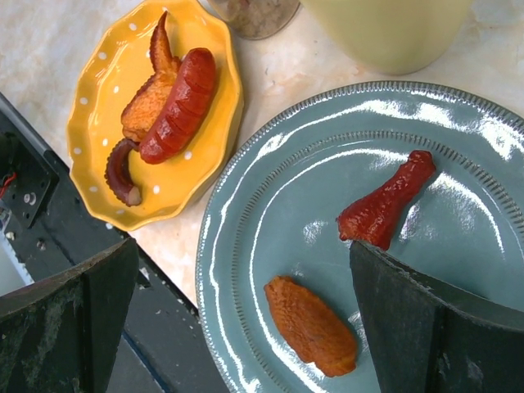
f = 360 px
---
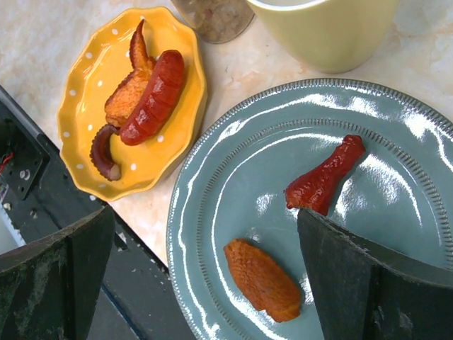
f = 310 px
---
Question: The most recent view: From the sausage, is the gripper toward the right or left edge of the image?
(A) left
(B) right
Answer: B

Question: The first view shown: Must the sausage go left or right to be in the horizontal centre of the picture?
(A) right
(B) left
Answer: A

